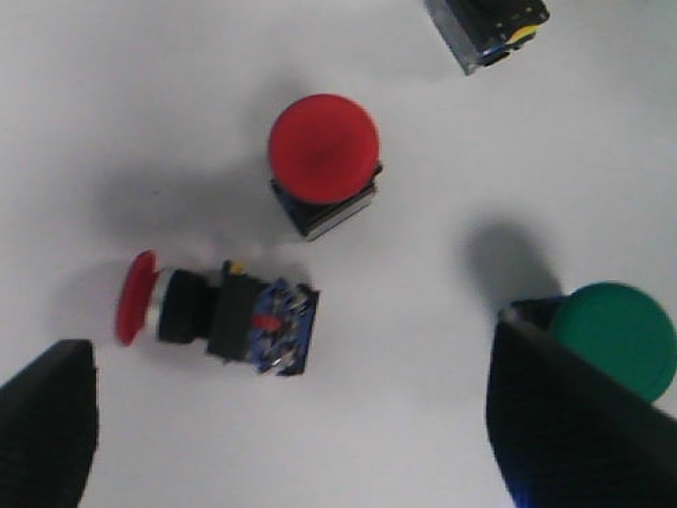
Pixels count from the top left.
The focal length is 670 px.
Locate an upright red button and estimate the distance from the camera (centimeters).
324,165, 23cm
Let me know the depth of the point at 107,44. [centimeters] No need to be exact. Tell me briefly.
The estimated depth of the point at 107,44 from the camera is 31cm.
